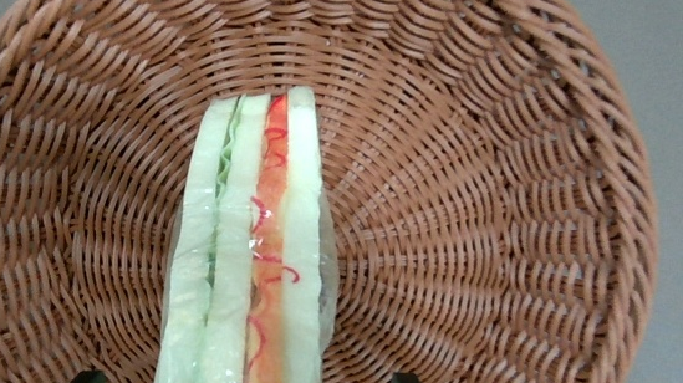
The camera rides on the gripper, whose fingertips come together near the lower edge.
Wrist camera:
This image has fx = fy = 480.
Which one are the fingertips closer to: the sandwich at pixel (241, 305) or the basket at pixel (483, 208)?
sandwich
